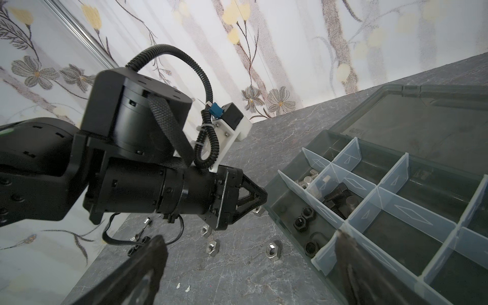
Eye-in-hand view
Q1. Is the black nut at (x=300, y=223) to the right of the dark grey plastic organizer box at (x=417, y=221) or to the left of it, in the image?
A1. left

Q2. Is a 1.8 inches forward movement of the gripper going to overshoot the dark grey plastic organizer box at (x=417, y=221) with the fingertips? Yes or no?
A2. no

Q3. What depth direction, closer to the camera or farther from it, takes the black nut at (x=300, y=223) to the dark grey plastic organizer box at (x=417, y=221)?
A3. closer

